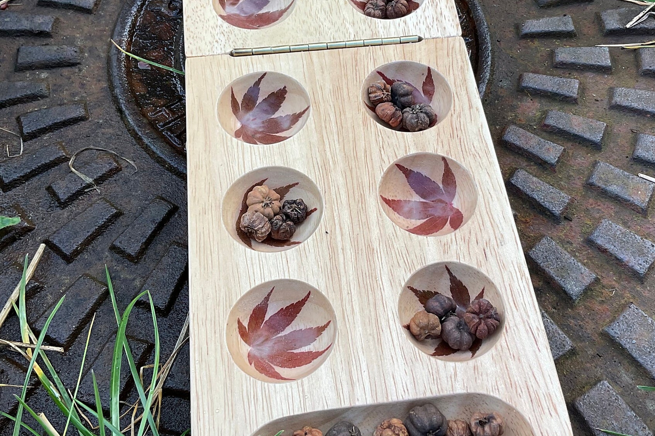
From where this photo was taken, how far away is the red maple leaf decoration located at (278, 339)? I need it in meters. 0.450 m
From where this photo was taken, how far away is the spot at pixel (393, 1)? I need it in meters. 0.533 m
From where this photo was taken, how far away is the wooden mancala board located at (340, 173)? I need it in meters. 0.478 m
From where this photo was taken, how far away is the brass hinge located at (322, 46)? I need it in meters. 0.514 m
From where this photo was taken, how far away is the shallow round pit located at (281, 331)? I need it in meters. 0.452 m
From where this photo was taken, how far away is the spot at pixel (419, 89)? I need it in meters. 0.516 m
